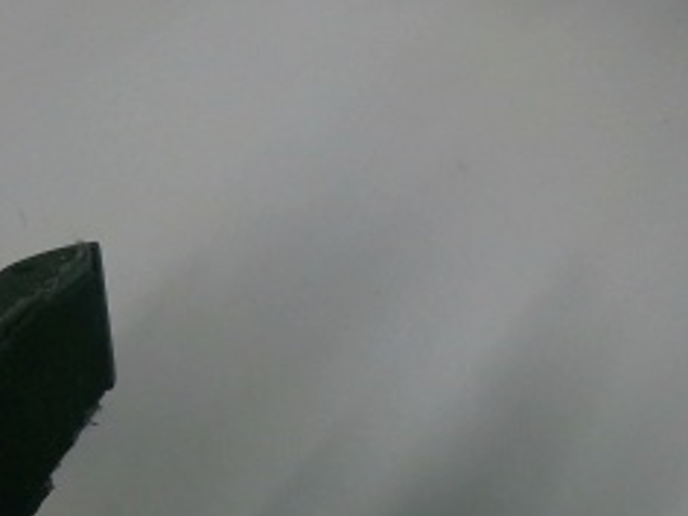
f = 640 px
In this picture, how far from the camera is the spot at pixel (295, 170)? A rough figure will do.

19 centimeters

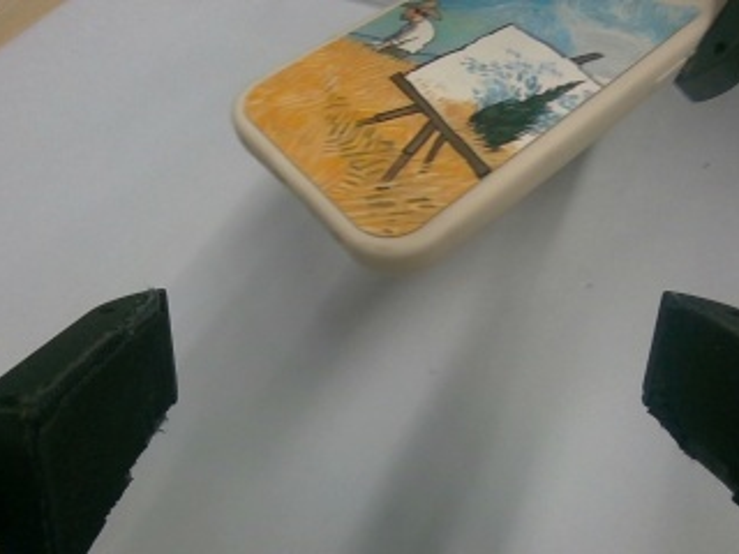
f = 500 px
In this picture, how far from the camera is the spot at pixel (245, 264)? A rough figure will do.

21 centimeters

